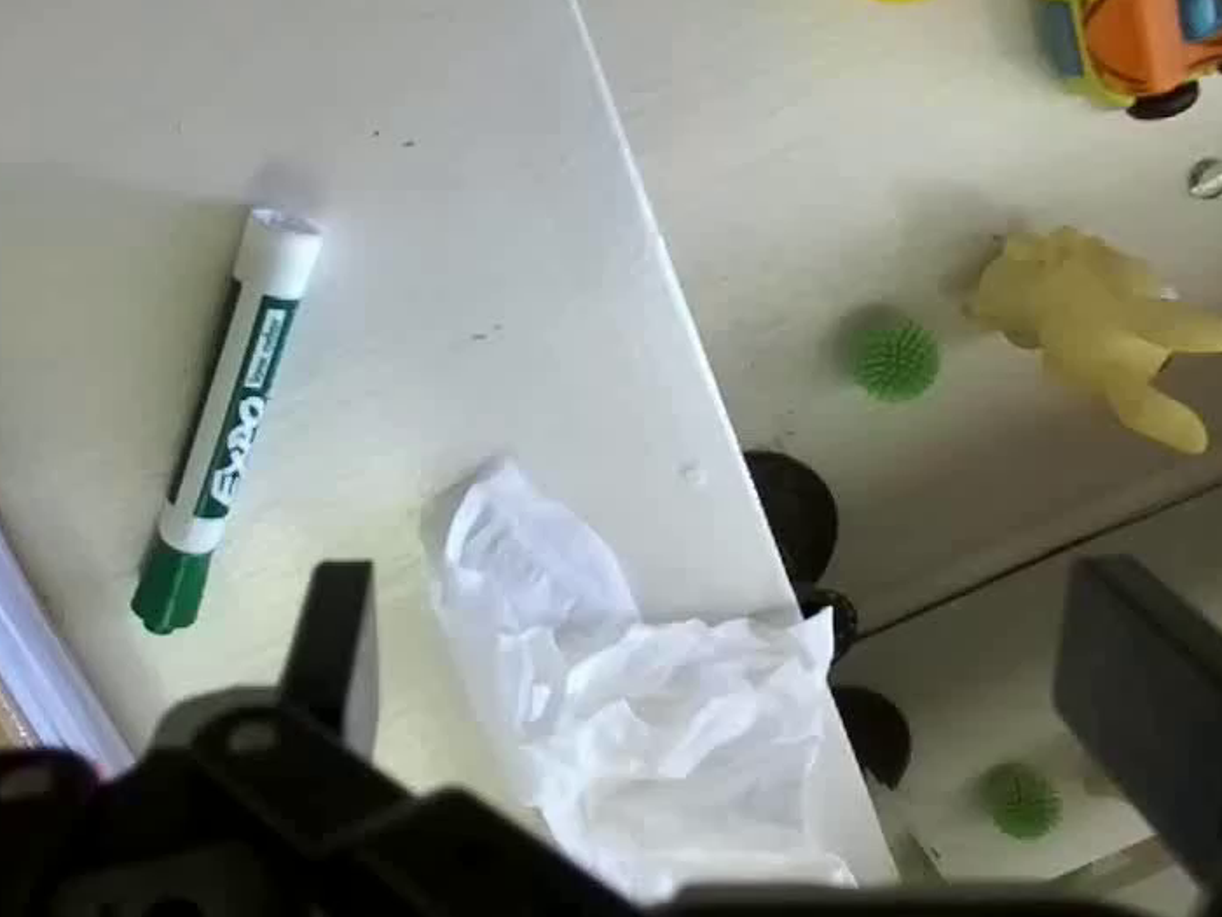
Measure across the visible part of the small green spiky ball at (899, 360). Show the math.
Physical size ≈ 4.0 cm
Edges: (851, 360), (940, 360)
Size in pixels = 940 - 851 = 89 px
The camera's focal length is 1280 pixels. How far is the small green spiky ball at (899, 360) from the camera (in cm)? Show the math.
Distance = focal length × physical size / size in pixels = 1280 × 4.0 / 89 = 57.5 cm
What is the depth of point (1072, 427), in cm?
63.6
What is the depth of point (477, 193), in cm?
35.9
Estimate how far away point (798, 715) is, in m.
0.408
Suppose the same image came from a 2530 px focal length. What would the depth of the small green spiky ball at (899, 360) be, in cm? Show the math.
Distance = focal length × physical size / size in pixels = 2530 × 4.0 / 89 = 113.7 cm
